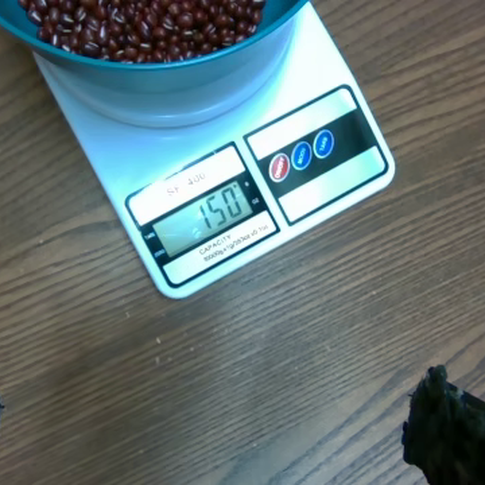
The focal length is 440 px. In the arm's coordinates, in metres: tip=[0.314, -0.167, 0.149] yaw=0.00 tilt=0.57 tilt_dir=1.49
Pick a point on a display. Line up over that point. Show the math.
Display: pixel (218, 209)
Going straight down, the gripper lands at: (194, 334)
Error right in the picture ≈ 0.012 m
Error up in the picture ≈ 0.069 m
Picture right, in the arm's axes = (cos(yaw), sin(yaw)) = (cos(0.00), sin(0.00)) = (1.000, 0.000)
Picture up, in the arm's axes = (-sin(yaw), cos(yaw)) = (0.000, 1.000)
Move = error right × picture right + error up × picture up = 0.012 × (1.000, 0.000) + 0.069 × (0.000, 1.000) = (0.012, 0.069) m
Goal = tip + move = (0.314, -0.167) + (0.012, 0.069) = (0.326, -0.098) m
Length of the move = √(0.012² + 0.069²) = 0.070 m
Lined up before the move (within 0.02 m)? 0.070 ≥ 0.02, so no
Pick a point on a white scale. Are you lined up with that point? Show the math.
White scale: pixel (228, 169)
Going straight down, the gripper lands at: (194, 334)
Error right in the picture ≈ 0.017 m
Error up in the picture ≈ 0.090 m
Picture right, in the arm's axes = (cos(yaw), sin(yaw)) = (cos(0.00), sin(0.00)) = (1.000, 0.000)
Picture up, in the arm's axes = (-sin(yaw), cos(yaw)) = (0.000, 1.000)
Move = error right × picture right + error up × picture up = 0.017 × (1.000, 0.000) + 0.090 × (0.000, 1.000) = (0.017, 0.090) m
Goal = tip + move = (0.314, -0.167) + (0.017, 0.090) = (0.331, -0.077) m
Length of the move = √(0.017² + 0.090²) = 0.092 m
Lined up (within 0.02 m)? 0.092 ≥ 0.02, so no
